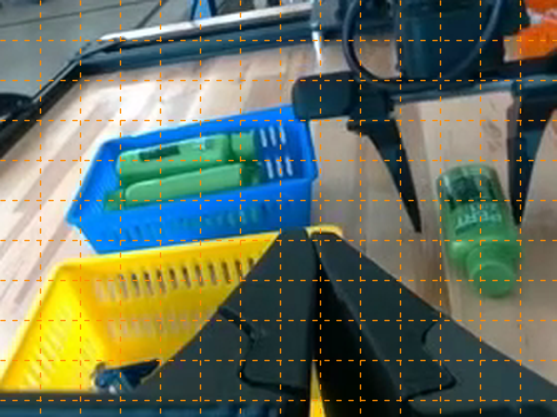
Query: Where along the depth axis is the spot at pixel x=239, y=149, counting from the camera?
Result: 462 mm
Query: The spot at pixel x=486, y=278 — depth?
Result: 352 mm
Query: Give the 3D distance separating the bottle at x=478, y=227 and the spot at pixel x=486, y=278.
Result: 30 mm
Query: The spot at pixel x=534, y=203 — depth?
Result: 425 mm
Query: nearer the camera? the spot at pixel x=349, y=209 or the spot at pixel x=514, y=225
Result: the spot at pixel x=514, y=225
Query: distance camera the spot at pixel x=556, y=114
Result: 519 mm
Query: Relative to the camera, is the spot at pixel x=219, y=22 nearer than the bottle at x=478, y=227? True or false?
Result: false
